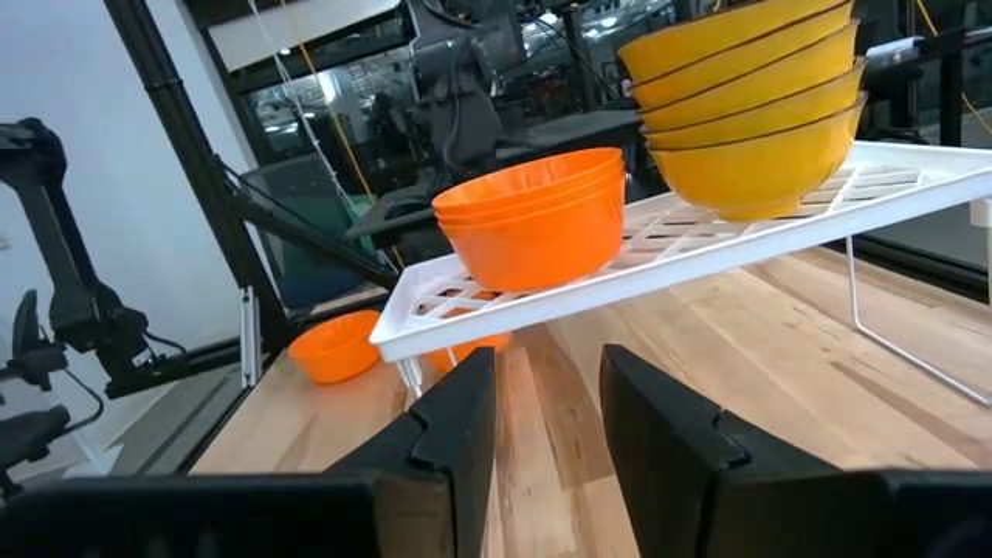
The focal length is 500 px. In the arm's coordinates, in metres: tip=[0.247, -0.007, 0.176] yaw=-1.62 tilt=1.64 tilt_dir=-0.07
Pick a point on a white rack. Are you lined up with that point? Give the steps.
White rack: pixel (904, 185)
Spot straight below the gripper: below the picture
Offset right in the picture ≈ 0.219 m
Offset up in the picture ≈ 0.192 m
Picture right, in the arm's axes = (cos(yaw), sin(yaw)) = (cos(-1.62), sin(-1.62)) = (-0.049, -0.999)
Picture up, in the arm's axes = (-sin(yaw), cos(yaw)) = (0.999, -0.049)
Move = offset right * picture right + offset up * picture up = 0.219 * (-0.049, -0.999) + 0.192 * (0.999, -0.049) = (0.181, -0.228) m
New position = tip + move = (0.247, -0.007) + (0.181, -0.228) = (0.428, -0.235) m
Length of the move = sqrt(0.181^2 + (-0.228)^2) = 0.291 m
Lined up (within 0.02 m)? 0.291 >= 0.02, so no
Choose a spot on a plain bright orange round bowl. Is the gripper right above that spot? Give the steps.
Plain bright orange round bowl: pixel (524, 253)
Spot straight below the gripper: below the picture
Offset right in the picture ≈ -0.002 m
Offset up in the picture ≈ 0.165 m
Picture right, in the arm's axes = (cos(yaw), sin(yaw)) = (cos(-1.62), sin(-1.62)) = (-0.049, -0.999)
Picture up, in the arm's axes = (-sin(yaw), cos(yaw)) = (0.999, -0.049)
Move = offset right * picture right + offset up * picture up = -0.002 * (-0.049, -0.999) + 0.165 * (0.999, -0.049) = (0.165, -0.006) m
New position = tip + move = (0.247, -0.007) + (0.165, -0.006) = (0.412, -0.013) m
Length of the move = sqrt(0.165^2 + (-0.006)^2) = 0.165 m
Lined up (within 0.02 m)? 0.165 >= 0.02, so no
